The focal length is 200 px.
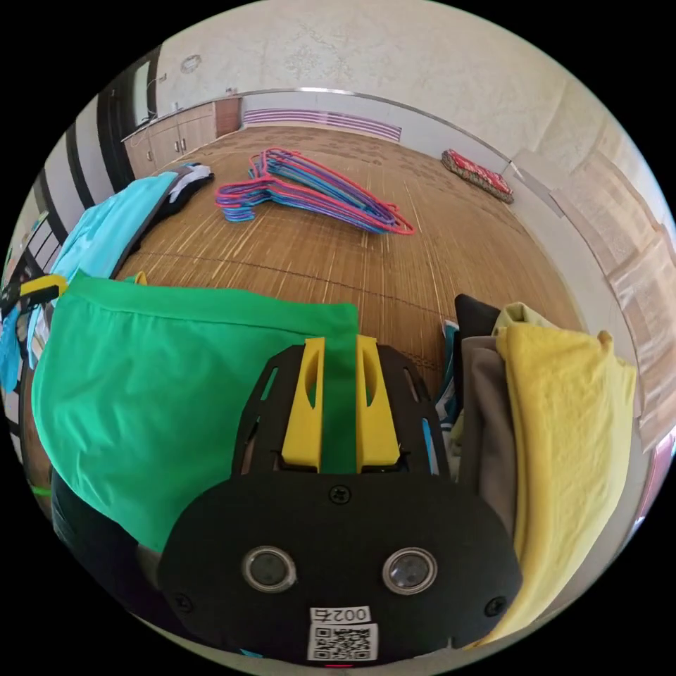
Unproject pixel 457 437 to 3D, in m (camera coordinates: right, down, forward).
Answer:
(0.106, 0.086, 0.148)

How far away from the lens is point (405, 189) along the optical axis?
22.37 inches

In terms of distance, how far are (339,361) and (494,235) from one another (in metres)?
0.865

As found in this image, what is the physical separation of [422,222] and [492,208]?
891 mm

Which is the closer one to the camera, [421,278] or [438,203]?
[421,278]

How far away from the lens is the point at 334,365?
8.29 inches

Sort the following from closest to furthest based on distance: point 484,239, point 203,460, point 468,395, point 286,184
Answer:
point 468,395 → point 203,460 → point 286,184 → point 484,239

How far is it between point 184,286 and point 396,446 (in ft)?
1.117

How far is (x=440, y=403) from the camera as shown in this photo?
0.229 m

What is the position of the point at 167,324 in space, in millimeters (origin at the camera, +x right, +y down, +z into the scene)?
(-233, -24, 205)

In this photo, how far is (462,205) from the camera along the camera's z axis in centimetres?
65.6

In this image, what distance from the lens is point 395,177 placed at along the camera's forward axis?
613 millimetres

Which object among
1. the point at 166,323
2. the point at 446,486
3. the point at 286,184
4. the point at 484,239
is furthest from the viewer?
the point at 484,239

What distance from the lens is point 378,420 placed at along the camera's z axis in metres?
0.071

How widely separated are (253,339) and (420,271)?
0.325 meters

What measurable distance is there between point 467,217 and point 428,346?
0.689 meters

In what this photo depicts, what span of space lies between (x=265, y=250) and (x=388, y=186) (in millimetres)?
528

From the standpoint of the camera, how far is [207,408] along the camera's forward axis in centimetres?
17.2

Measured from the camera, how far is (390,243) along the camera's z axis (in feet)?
1.239

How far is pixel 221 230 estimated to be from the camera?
30.9 cm

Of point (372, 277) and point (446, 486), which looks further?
point (372, 277)

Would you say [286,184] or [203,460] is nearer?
[203,460]

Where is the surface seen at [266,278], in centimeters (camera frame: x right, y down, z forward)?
(-11.2, -9.6, 27.7)
